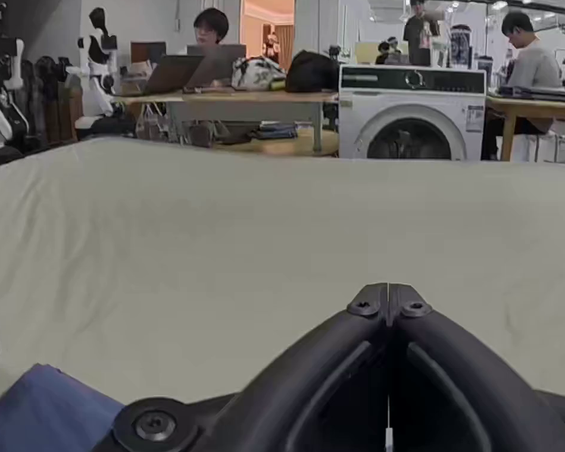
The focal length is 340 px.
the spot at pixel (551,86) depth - 1462 mm
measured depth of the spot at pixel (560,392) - 219 mm
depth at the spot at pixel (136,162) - 1050 mm
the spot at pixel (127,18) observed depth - 4537 mm
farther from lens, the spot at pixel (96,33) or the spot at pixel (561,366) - the spot at pixel (96,33)
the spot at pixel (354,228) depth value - 582 mm
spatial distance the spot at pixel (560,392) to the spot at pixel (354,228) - 414 mm
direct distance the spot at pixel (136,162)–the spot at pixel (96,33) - 3151 mm
